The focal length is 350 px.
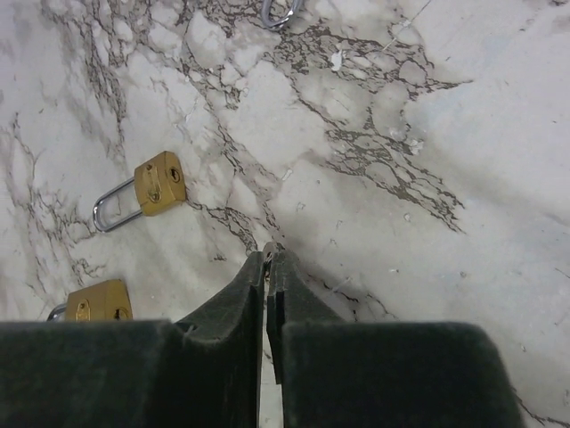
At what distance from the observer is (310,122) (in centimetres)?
16.5

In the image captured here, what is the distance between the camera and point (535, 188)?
123 millimetres

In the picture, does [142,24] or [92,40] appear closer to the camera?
[142,24]

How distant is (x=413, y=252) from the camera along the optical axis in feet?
0.46

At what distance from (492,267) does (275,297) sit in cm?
8.5

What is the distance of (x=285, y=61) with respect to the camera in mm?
174

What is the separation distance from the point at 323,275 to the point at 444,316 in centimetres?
5.1

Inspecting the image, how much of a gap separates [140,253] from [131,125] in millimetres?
82

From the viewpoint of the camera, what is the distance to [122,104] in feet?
0.75

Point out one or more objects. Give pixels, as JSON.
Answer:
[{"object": "small key", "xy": [270, 247]}]

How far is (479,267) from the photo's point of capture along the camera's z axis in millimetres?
130

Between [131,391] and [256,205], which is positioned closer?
[131,391]

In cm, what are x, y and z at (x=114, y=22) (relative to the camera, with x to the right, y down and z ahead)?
(-11.8, -13.2, 23.7)

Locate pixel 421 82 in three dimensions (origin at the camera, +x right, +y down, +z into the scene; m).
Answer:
(0.056, -0.055, 0.144)

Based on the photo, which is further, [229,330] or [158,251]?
[158,251]

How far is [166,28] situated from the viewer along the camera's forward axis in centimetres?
21.3

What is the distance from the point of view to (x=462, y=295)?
13.2 centimetres

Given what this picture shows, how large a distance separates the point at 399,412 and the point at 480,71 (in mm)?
143
